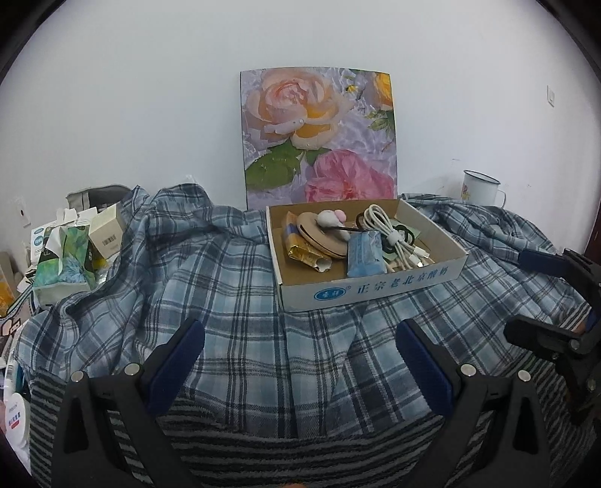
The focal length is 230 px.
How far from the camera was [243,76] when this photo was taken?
0.331 m

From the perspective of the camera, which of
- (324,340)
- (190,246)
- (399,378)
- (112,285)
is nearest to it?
(399,378)

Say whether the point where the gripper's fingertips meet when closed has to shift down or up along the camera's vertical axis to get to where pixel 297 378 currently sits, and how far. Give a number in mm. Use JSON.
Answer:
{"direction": "down", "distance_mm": 59}

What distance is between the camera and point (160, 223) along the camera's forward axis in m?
0.291

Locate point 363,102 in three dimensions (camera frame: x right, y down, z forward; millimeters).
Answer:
(121, -290, 362)

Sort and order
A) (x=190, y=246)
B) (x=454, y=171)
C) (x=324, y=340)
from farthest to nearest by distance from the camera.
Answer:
(x=454, y=171)
(x=190, y=246)
(x=324, y=340)

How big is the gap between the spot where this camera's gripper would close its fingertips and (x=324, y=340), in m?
0.081

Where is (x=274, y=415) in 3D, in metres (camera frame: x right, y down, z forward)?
(-0.019, 0.120, 0.140)

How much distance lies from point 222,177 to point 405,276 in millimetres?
393

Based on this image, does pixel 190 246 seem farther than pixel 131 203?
No

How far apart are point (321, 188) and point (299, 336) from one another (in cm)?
29.7

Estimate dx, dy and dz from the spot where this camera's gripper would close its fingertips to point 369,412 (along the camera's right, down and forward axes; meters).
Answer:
(0.052, 0.085, 0.008)

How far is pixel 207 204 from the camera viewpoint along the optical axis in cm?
39.0

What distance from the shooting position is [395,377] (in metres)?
0.161

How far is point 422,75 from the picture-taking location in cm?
36.0

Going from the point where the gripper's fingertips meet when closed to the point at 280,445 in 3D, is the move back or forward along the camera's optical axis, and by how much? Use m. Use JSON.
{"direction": "back", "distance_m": 0.032}

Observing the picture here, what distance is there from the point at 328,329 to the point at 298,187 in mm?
282

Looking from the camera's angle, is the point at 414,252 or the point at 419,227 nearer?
the point at 414,252

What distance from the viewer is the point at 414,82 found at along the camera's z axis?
14.64 inches

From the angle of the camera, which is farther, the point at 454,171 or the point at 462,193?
the point at 454,171

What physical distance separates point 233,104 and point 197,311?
0.380 metres

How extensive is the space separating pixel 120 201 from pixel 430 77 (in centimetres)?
74.5

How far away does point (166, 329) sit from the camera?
0.205m

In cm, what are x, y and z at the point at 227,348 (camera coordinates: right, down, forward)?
(-6.6, 8.7, 19.0)

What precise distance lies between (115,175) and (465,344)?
687mm

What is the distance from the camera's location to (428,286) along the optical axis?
251 mm

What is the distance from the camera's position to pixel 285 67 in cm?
33.1
